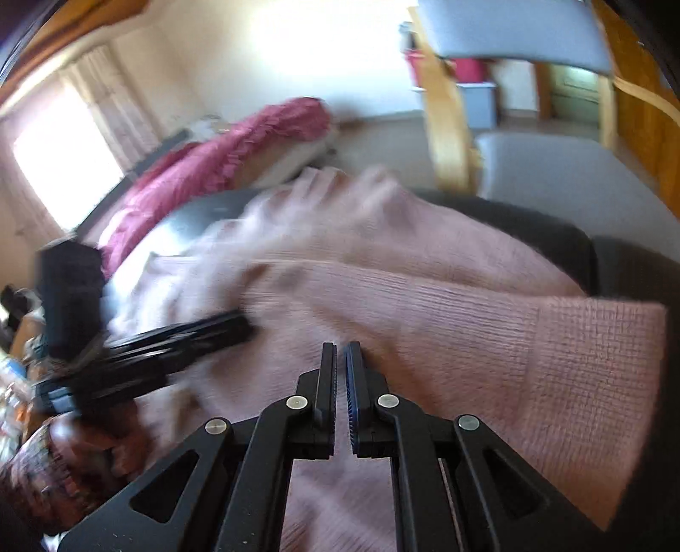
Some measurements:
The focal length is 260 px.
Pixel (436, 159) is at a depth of 21.3 centimeters.
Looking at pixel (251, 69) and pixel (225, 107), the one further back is pixel (225, 107).
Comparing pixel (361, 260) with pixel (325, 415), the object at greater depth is pixel (361, 260).
